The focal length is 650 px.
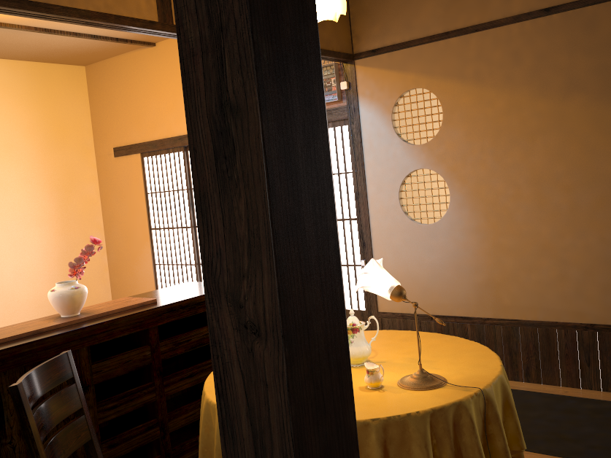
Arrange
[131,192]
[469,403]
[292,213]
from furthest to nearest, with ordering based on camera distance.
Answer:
[131,192] → [469,403] → [292,213]

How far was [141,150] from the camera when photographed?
6.75 m

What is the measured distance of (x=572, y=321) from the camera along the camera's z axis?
4.29 metres

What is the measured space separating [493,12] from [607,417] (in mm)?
2661

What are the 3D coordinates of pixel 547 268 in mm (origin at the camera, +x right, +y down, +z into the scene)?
(1617, 265, 4347)

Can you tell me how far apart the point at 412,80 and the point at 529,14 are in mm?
933

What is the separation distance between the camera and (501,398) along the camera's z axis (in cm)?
261

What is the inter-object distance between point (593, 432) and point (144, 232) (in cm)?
479

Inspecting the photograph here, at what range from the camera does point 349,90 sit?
5109 millimetres

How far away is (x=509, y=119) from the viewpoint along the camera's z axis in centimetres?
437

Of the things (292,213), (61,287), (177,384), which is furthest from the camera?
(177,384)

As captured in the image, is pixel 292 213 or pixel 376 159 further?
pixel 376 159

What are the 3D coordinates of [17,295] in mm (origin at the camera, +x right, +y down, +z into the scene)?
(-2901, 666, 6507)

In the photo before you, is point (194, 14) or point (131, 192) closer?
point (194, 14)

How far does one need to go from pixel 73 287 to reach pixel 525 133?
118 inches

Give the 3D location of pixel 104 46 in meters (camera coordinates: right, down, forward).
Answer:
(-2.00, -1.81, 6.34)

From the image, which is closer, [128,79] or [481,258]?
[481,258]

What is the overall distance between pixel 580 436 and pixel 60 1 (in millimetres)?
3518

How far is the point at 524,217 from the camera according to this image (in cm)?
440

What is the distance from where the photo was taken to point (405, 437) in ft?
7.51

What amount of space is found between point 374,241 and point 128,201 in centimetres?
311

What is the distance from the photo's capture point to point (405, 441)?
2.29 meters

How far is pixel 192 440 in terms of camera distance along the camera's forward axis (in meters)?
3.52
